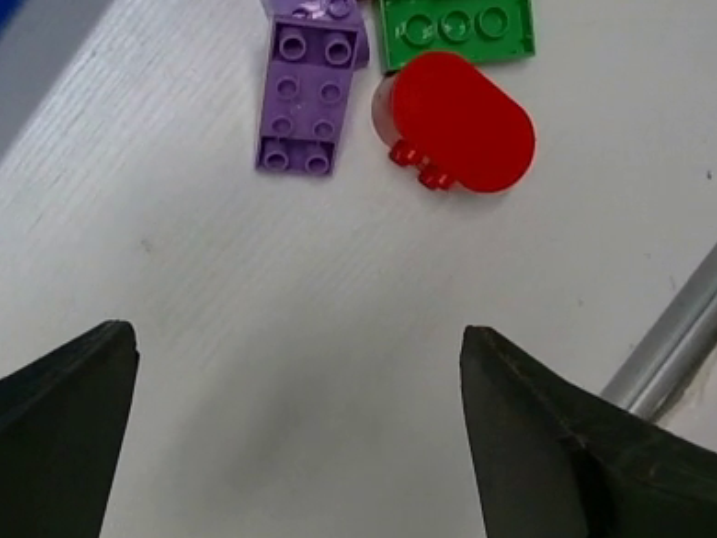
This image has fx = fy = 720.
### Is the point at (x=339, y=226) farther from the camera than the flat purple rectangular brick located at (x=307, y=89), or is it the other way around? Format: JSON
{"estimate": "point at (x=339, y=226)"}

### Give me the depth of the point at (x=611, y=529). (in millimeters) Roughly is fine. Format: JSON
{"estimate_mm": 75}

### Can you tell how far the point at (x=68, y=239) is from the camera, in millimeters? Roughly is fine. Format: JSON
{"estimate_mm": 282}

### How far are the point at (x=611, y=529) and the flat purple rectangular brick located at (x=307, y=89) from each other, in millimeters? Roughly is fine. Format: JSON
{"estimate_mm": 216}

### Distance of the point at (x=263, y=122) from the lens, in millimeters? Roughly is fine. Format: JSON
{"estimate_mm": 271}

